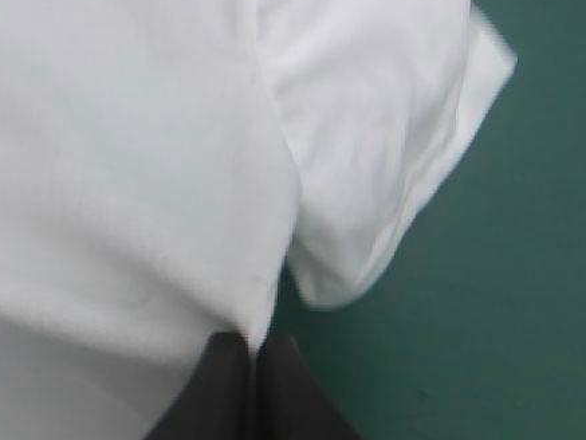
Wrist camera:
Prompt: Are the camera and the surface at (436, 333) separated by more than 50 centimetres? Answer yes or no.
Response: No.

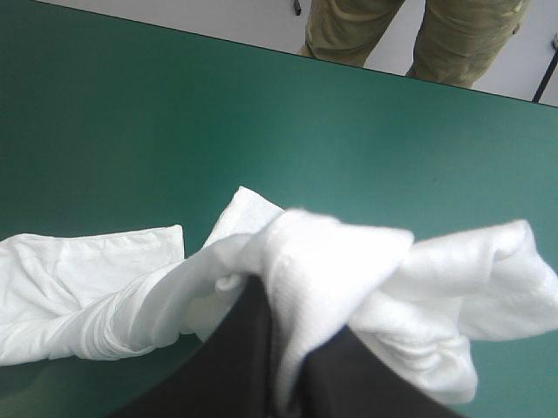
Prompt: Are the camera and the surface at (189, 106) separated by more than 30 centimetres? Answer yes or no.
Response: Yes.

